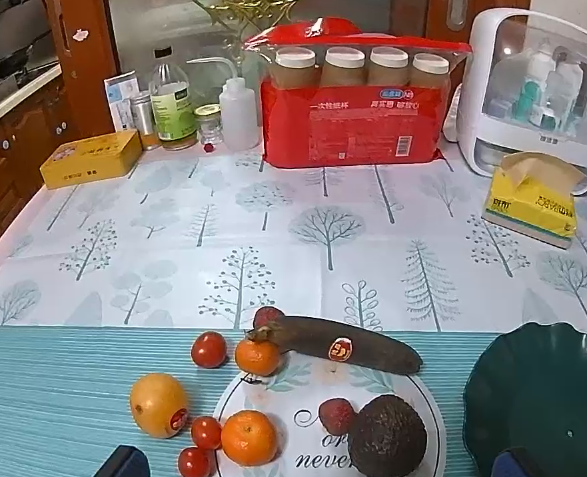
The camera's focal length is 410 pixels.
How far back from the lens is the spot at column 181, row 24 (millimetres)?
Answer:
711 millimetres
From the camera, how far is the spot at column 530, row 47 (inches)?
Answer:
22.1 inches
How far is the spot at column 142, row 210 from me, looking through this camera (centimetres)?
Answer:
58.9 centimetres
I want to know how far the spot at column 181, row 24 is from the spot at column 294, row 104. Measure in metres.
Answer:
0.355 metres
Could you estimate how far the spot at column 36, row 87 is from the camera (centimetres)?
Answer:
156.1 centimetres
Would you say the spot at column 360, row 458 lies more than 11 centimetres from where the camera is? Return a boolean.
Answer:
True
